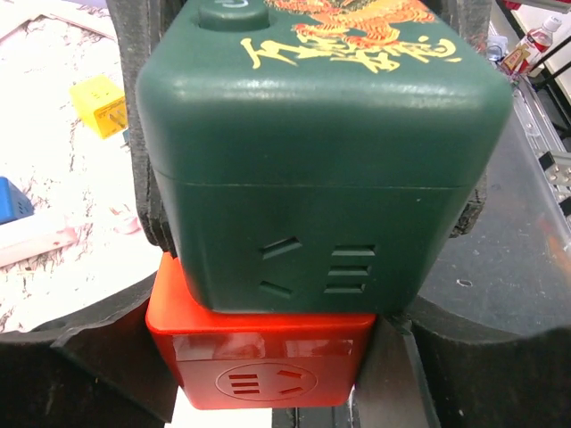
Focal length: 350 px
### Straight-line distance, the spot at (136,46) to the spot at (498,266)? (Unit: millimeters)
618

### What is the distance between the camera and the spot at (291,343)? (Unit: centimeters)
9.1

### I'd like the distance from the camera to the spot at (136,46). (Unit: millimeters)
70

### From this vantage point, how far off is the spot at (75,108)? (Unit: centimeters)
53.1

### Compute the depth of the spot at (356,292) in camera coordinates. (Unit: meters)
0.077

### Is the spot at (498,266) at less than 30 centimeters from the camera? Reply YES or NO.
NO.

